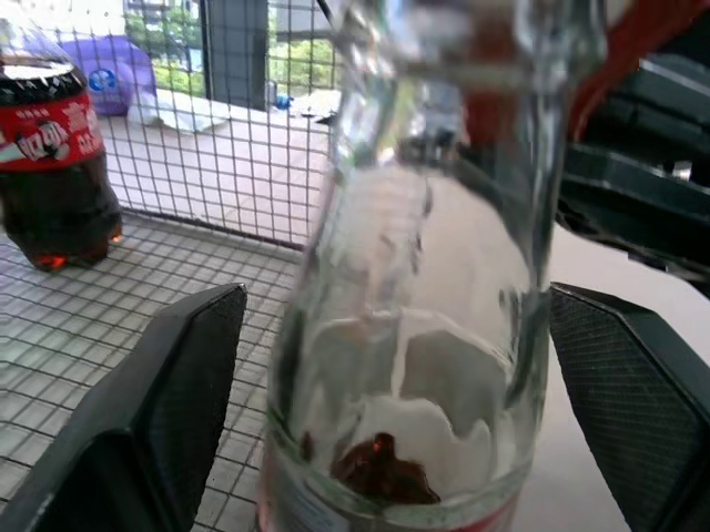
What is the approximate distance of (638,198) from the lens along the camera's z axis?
8.7 centimetres

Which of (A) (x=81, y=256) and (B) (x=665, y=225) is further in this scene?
(A) (x=81, y=256)

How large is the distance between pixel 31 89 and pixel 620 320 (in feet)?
0.85

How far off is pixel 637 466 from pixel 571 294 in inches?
1.23

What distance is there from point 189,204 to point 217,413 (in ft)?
0.99

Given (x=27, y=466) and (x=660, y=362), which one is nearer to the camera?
(x=660, y=362)

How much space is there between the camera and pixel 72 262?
0.27 metres

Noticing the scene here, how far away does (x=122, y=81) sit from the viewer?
1.572 ft

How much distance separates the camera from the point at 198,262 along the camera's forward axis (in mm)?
292

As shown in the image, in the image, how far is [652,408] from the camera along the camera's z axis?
65 mm

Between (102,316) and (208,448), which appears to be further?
(102,316)

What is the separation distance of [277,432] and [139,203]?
1.029 feet

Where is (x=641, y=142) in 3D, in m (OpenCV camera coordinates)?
(0.064, -0.028, 0.096)

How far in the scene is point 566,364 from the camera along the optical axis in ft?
0.29

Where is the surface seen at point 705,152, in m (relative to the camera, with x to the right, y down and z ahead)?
(0.077, -0.026, 0.095)

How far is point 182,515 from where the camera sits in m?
0.07

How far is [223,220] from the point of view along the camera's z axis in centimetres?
33.7
